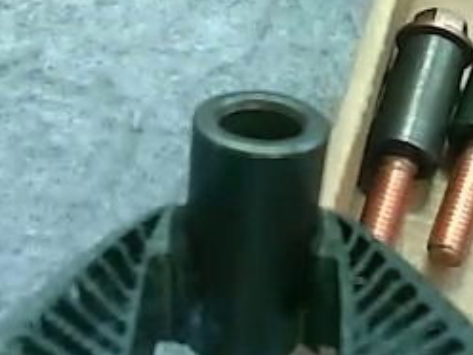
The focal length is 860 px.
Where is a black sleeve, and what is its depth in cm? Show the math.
Pixel: (258, 163)
Edge pixels: (185, 222), (314, 236)
Apparent size = √((314 − 185)² + (236 − 222)²) = 130 px
Physical size ≈ 1.8 cm
Depth = focal length × physical size ÷ apparent size = 860 × 1.8 ÷ 130 = 11.9 cm
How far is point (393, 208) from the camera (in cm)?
19.9
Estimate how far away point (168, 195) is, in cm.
21.0
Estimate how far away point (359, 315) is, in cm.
10.1
